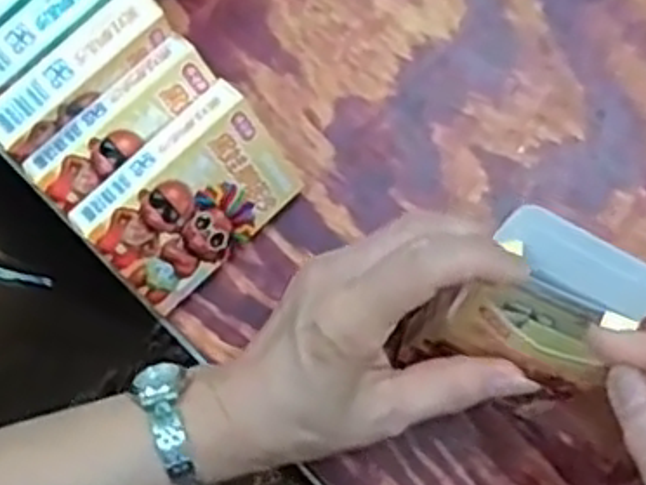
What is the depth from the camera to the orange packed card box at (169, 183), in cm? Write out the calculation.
Edge pixels: (110, 266), (266, 127)
Physical size across the view ≈ 9.5 cm
Size in the image = √((266 − 110)² + (266 − 127)²) = 209 px
Focal length ≈ 980 px
Depth = focal length × physical size ÷ size in the image = 980 × 9.5 ÷ 209 = 44.5 cm
